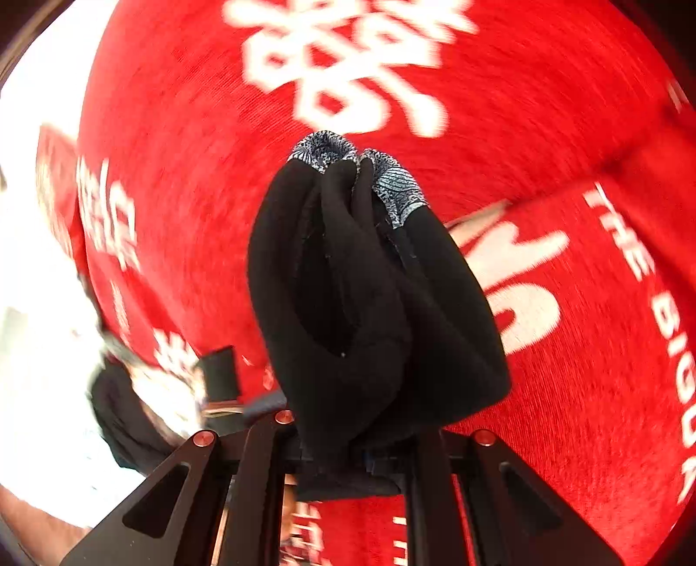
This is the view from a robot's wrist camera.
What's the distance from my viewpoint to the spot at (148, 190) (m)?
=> 0.263 metres from the camera.
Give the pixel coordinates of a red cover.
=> (566, 348)
